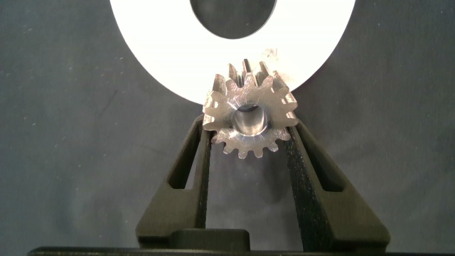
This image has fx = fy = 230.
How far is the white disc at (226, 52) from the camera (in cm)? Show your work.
True size ≈ 12.1 cm
Endpoints: (132, 52), (331, 52)
Apparent size = 331 − 132 = 199 px
Depth = focal length × true size ÷ apparent size = 230 × 12.1 ÷ 199 = 14.0 cm
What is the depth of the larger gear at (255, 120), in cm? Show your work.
True size ≈ 4.5 cm
Endpoints: (219, 74), (277, 149)
Apparent size = √((277 − 219)² + (149 − 74)²) = 95 px
Depth = focal length × true size ÷ apparent size = 230 × 4.5 ÷ 95 = 10.9 cm
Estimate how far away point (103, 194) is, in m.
0.194
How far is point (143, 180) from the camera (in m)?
0.188
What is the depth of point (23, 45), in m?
0.145
